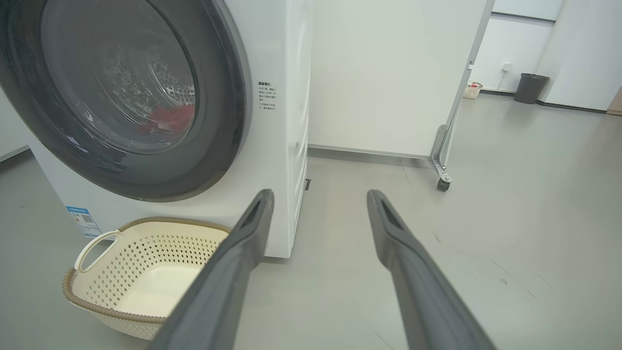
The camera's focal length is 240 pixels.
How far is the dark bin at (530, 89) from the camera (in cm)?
219.2
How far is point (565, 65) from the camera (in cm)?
205.6
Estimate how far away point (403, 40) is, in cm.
81.3
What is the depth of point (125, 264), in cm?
51.9
